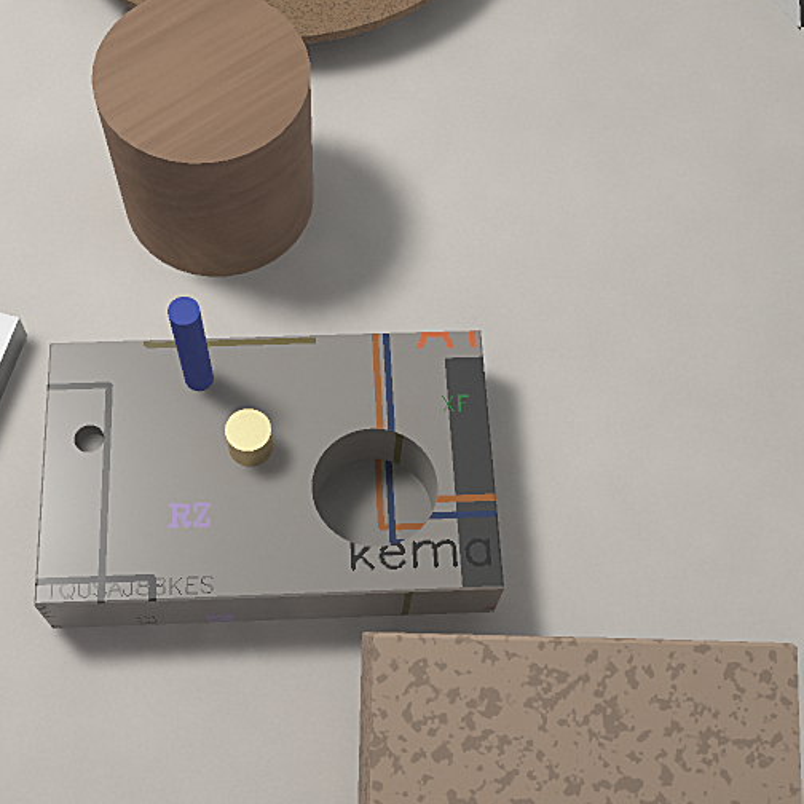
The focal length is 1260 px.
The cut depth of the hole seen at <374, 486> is 18 mm.
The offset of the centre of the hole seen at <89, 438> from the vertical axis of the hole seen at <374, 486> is 63 mm.
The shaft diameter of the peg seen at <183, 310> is 6 mm.
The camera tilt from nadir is 25 degrees.
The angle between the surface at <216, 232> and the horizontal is 90 degrees.
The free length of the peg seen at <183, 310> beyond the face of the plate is 31 mm.
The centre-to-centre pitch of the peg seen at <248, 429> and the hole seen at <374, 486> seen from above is 29 mm.
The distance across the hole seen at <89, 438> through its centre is 7 mm.
